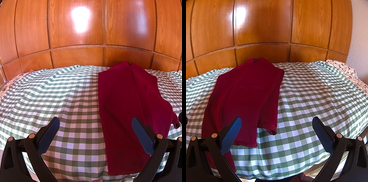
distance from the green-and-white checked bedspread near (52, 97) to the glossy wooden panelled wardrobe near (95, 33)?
43.9 cm
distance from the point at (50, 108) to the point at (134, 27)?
62.0 cm
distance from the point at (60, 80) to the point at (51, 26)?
39.6 cm
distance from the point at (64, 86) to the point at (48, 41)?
39.0 cm
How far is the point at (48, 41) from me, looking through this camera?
48.7 cm
